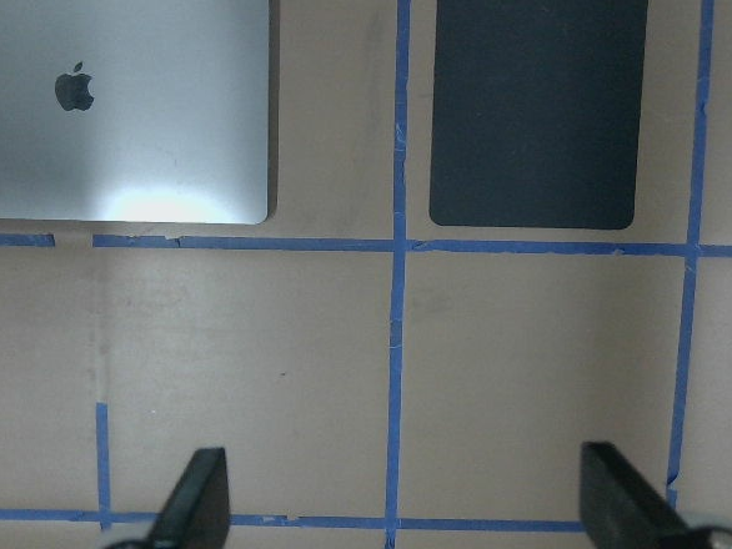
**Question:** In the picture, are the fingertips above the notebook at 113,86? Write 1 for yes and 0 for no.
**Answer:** 0.

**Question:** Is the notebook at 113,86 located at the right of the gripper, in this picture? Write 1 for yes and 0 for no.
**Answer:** 0

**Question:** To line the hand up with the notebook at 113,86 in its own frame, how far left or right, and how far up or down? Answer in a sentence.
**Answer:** To line the gripper up with the notebook at 113,86 in its own frame, it should move 204 millimeters left and 152 millimeters up.

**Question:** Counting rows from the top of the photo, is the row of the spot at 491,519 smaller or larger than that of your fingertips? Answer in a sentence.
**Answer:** The row number is larger for the spot at 491,519.

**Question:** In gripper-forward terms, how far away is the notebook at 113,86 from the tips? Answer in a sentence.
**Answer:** Along the gripper's pointing direction, the notebook at 113,86 lies ahead of the fingertips by 311 millimeters.

